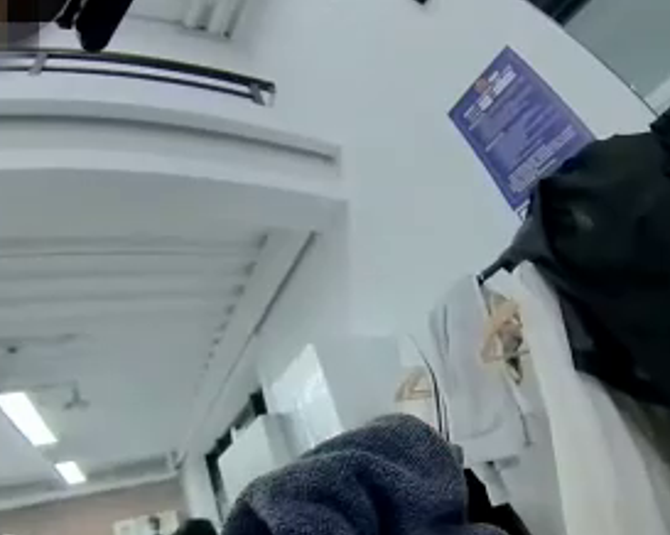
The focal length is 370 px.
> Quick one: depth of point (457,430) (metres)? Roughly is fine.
About 0.7 meters.
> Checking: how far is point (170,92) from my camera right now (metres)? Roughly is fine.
I'd estimate 1.5 meters.
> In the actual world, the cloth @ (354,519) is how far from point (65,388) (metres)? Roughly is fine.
Somewhere around 3.0 meters.
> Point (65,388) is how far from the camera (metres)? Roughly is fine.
2.2 meters from the camera.
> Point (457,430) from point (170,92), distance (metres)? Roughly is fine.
Estimated: 1.6 meters.
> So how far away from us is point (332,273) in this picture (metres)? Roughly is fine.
Maybe 1.8 meters.
